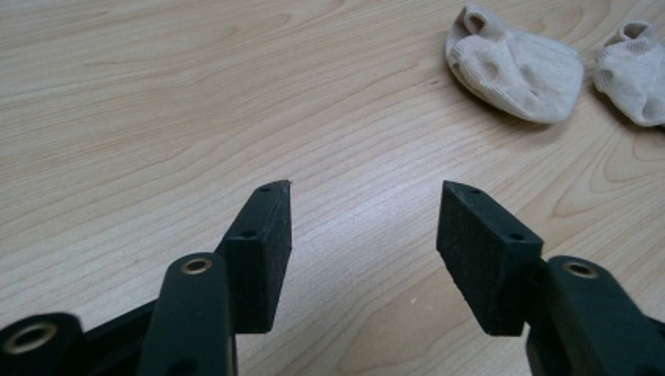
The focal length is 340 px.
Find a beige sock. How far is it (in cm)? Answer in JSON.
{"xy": [519, 69], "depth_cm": 21.0}
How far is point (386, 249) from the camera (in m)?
0.155
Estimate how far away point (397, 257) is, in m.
0.153
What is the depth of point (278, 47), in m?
0.236
